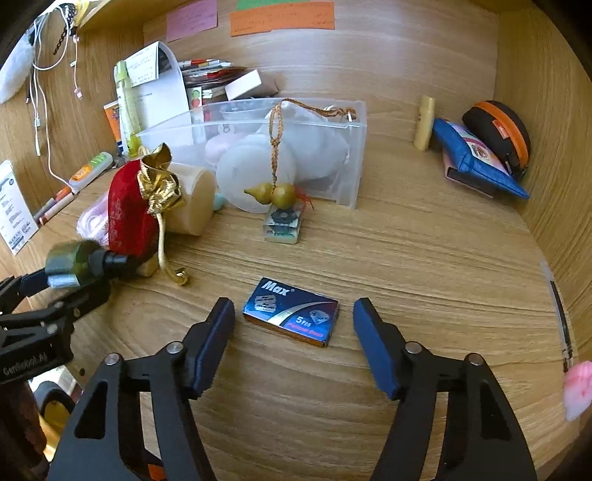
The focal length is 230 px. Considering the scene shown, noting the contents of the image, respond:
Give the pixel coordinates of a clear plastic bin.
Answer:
(332, 163)

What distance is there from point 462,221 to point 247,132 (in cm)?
22.6

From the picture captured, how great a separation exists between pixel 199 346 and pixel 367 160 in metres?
0.29

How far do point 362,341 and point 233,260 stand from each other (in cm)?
10.1

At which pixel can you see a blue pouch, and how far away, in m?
[473, 163], 0.192 m

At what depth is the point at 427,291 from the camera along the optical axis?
0.13m

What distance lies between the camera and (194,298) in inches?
5.26

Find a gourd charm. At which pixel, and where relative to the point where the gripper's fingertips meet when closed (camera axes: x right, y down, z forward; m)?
(274, 195), offset (-0.014, -0.074, 0.035)

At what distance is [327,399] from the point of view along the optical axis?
0.296ft

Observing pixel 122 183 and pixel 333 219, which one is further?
pixel 333 219

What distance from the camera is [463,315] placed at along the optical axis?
0.12 meters

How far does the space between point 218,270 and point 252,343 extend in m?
0.06

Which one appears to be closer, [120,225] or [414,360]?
[414,360]

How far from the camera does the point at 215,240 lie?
173 millimetres

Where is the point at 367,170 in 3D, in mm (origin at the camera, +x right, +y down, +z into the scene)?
(92, -94, 262)

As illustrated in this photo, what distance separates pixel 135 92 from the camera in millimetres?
299

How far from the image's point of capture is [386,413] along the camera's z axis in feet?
0.27

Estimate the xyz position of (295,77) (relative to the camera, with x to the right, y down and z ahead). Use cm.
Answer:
(0.5, -32.0, 34.9)

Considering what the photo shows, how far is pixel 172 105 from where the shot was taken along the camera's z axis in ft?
1.04

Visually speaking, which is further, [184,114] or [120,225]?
[184,114]
